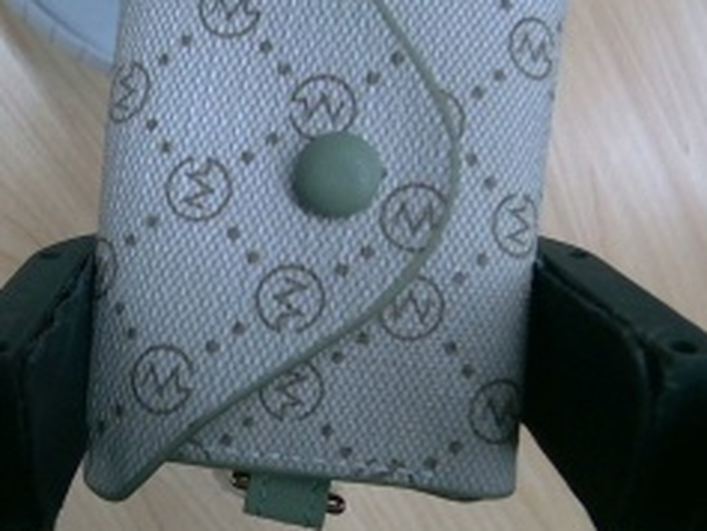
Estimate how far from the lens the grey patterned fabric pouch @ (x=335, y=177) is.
About 3.1 in.
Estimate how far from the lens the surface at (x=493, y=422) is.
About 3.4 in.
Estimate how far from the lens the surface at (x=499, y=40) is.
About 3.2 in.
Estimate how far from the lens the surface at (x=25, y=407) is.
About 2.5 in.
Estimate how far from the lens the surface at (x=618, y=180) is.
About 12.2 in.
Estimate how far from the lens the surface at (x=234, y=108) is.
About 3.1 in.
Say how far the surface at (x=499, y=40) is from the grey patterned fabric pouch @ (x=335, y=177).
About 1.0 in.
